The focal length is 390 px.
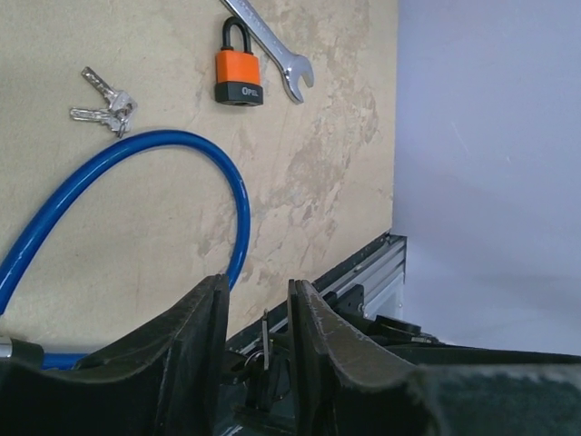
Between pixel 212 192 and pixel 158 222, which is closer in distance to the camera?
pixel 158 222

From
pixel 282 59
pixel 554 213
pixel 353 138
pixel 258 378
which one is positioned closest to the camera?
pixel 258 378

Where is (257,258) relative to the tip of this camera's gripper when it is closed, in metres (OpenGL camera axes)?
(-0.023, -0.017, -0.266)

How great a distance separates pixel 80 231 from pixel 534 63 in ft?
2.095

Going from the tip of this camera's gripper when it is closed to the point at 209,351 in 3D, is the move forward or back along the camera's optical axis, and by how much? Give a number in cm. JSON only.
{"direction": "back", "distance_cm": 4.6}

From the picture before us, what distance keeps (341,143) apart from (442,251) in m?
0.330

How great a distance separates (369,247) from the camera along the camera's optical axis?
2.160 ft

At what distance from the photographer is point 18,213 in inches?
8.76

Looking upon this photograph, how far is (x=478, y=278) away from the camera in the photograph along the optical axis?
2.288 feet

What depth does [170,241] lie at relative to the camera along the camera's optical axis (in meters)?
0.317

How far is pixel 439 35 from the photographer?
64.2 centimetres

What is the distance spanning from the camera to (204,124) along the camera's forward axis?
1.083ft

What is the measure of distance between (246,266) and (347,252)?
0.740 feet

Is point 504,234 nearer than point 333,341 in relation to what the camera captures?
No

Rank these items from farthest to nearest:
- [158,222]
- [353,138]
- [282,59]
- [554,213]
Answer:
[554,213] > [353,138] > [282,59] > [158,222]

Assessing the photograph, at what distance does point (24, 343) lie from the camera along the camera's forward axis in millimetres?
221

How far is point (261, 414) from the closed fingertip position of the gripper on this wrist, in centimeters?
5.4

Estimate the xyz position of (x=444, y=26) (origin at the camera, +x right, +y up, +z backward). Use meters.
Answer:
(0.248, 0.308, -0.635)

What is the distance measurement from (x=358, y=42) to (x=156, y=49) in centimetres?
32.9

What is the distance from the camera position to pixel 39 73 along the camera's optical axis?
0.730 feet

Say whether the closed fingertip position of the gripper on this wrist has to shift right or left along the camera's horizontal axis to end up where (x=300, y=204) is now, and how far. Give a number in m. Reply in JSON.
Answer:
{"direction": "right", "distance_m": 0.025}

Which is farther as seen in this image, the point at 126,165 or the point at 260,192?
the point at 260,192

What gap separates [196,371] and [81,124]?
0.218 m

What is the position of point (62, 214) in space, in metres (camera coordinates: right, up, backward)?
(-0.140, 0.002, -0.233)

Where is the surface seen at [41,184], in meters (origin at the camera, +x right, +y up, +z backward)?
(-0.152, 0.020, -0.231)

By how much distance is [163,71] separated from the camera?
29.1 cm

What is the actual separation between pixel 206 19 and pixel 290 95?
0.412 feet
